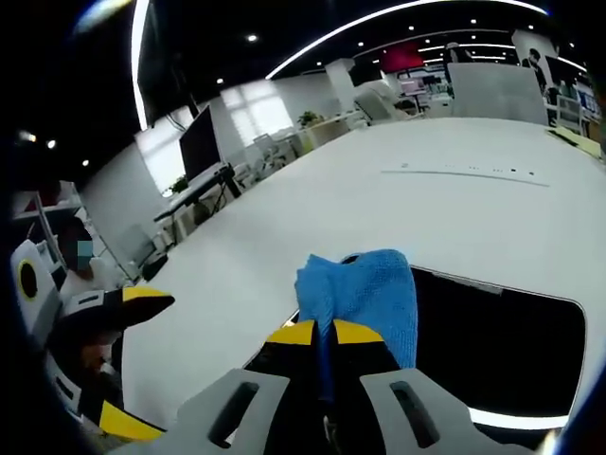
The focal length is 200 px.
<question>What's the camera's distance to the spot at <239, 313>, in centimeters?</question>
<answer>Somewhere near 18.4 centimeters.</answer>
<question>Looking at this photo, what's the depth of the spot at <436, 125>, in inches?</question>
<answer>Somewhere near 20.1 inches.</answer>
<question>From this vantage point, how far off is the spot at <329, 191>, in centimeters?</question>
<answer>Approximately 34.4 centimeters.</answer>
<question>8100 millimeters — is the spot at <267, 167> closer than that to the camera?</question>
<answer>yes</answer>
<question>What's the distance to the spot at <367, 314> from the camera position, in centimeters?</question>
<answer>11.3 centimeters.</answer>
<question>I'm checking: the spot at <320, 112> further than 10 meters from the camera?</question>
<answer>no</answer>
